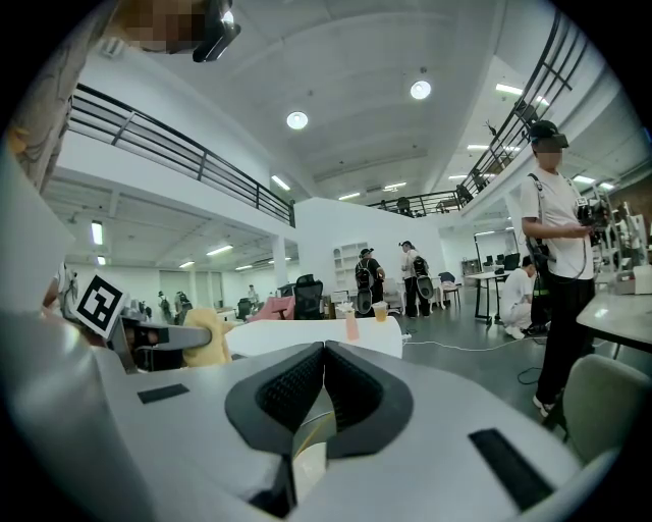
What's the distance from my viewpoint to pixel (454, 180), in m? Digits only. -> 6.24
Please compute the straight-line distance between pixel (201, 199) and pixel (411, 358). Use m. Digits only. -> 3.64
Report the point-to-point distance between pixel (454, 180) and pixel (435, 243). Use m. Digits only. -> 6.31
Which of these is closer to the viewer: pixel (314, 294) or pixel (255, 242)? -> pixel (314, 294)
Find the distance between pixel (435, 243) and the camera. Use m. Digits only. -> 3.52
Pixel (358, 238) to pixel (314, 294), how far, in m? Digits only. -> 2.34
